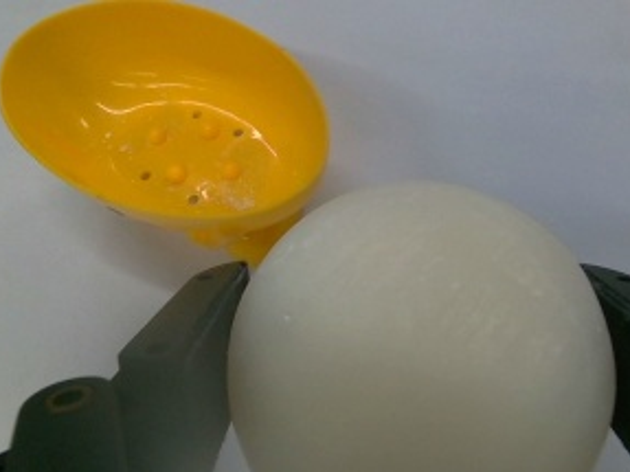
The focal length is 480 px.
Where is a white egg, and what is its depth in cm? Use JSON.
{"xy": [422, 363], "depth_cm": 7.0}
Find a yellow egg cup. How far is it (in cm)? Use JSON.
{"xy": [161, 104], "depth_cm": 18.8}
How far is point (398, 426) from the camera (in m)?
0.070
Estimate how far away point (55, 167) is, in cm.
15.5
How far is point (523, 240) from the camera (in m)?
0.080
